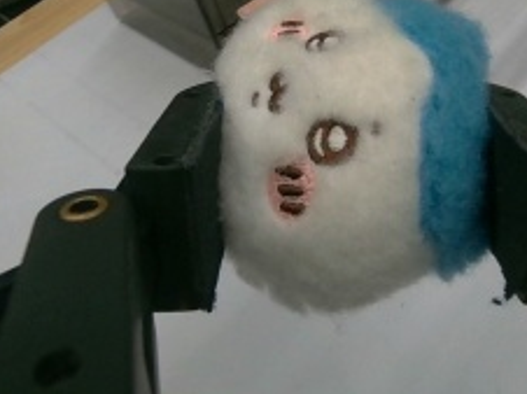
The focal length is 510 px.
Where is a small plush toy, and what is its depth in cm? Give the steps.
Location: (350, 66)
Edge pixels: (223, 145), (482, 148)
Apparent span = √((482 − 223)² + (148 − 145)²) = 259 px
Real span ≈ 5.0 cm
Depth = focal length × real span / apparent span = 510 × 5.0 / 259 = 9.8 cm
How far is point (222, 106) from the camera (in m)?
0.102
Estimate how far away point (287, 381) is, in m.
0.185
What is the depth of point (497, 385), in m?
0.172
